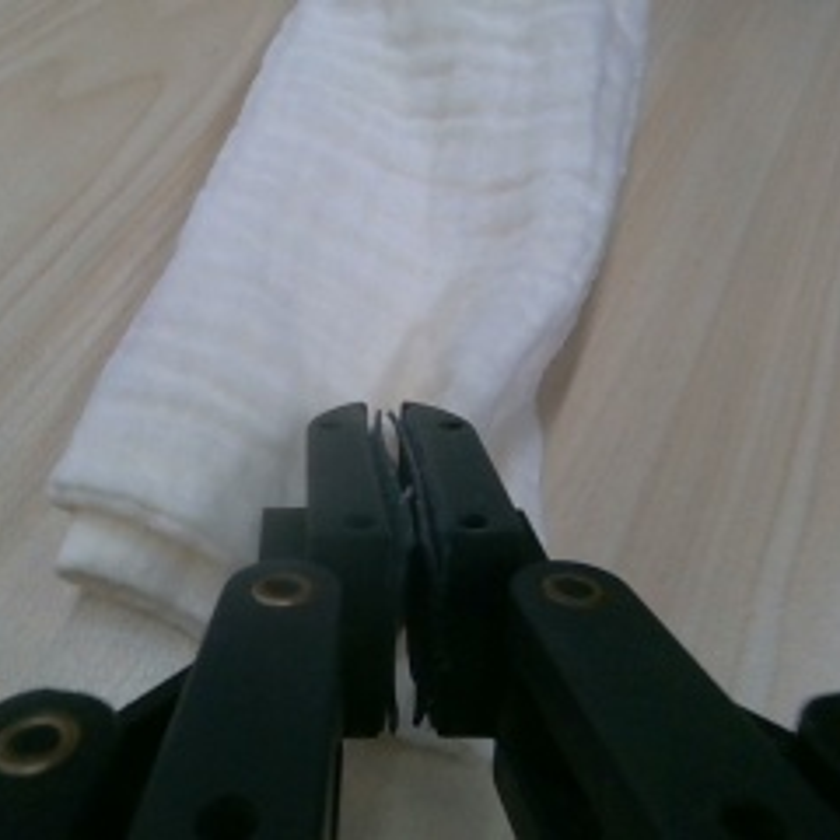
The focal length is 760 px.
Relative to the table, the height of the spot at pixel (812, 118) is 0.0 cm.
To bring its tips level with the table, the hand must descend 1.5 cm.
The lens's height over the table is 11.8 cm.
